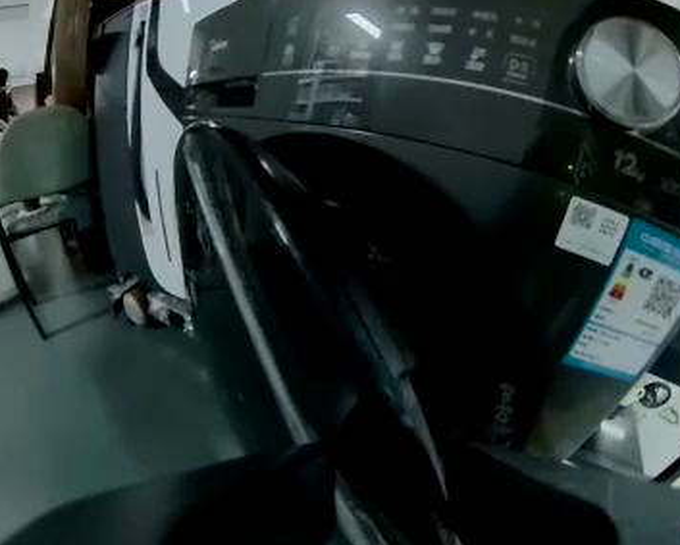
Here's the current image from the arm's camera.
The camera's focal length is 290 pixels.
Query: What distance separates the blue label at pixel <642, 289> from the camera?
Result: 0.122m
Query: the depth at the washing machine at pixel <553, 174>?
Result: 0.140m
Query: Camera-to-surface at <605, 118> range?
Result: 0.107m
